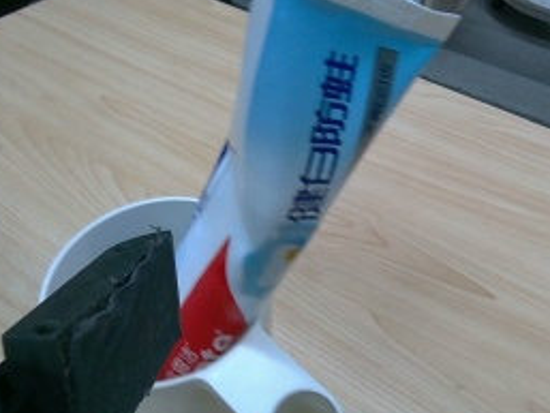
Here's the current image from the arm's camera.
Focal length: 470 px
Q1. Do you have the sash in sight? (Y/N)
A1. N.

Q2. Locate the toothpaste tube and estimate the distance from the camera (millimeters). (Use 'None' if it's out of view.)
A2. <311, 146>, 110 millimeters

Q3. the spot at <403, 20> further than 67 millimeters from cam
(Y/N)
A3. Y.

